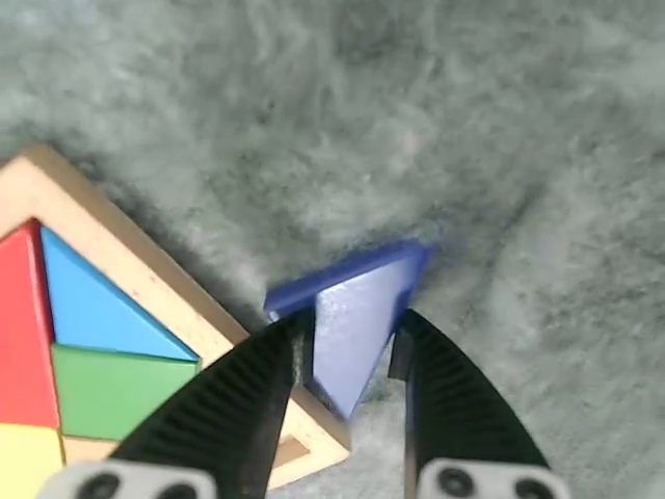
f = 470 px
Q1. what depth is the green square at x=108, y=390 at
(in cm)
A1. 13.0 cm

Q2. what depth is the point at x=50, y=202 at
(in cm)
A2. 9.5 cm

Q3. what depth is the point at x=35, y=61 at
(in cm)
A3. 8.4 cm

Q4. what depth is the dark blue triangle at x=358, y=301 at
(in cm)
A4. 11.8 cm

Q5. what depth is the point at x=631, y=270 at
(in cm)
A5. 11.7 cm

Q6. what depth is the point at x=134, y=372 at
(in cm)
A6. 12.6 cm

